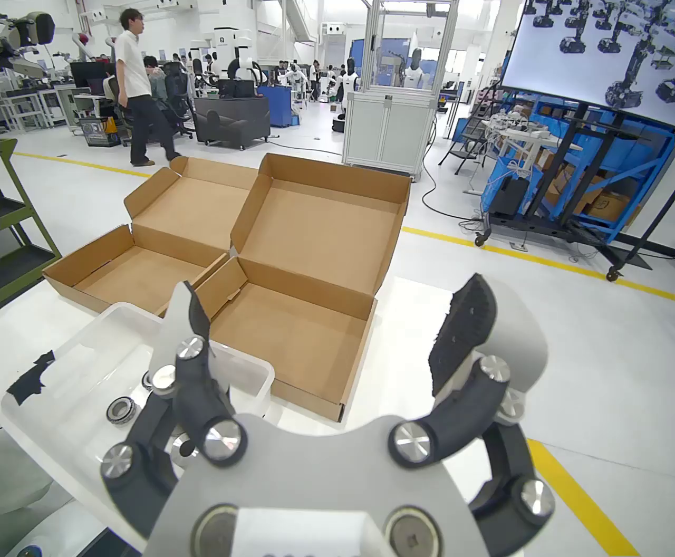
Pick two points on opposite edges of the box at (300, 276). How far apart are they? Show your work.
Actual span ≈ 30.7 cm
Endpoints: (236, 257), (375, 300)
Span in the image = √((375 - 236)² + (300 - 257)²) = 145 px
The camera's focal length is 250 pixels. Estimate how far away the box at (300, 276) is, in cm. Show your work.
Distance from the camera = focal length · actual span / span in the image = 250 · 30.7 / 145 = 52.9 cm
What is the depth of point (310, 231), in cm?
53.0
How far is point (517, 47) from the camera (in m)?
1.304
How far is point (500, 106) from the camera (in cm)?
291.1
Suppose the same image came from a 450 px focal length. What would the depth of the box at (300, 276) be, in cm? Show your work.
Distance from the camera = focal length · actual span / span in the image = 450 · 30.7 / 145 = 95.3 cm
